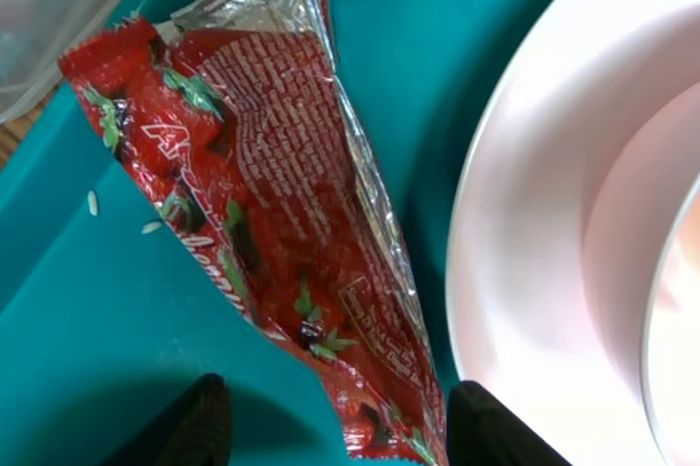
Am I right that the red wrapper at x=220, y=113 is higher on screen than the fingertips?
yes
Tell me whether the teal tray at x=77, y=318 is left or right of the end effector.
left
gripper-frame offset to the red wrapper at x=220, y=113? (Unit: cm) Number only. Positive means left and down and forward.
(+2.3, -4.5, +3.1)
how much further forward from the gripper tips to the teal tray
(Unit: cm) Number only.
4.6
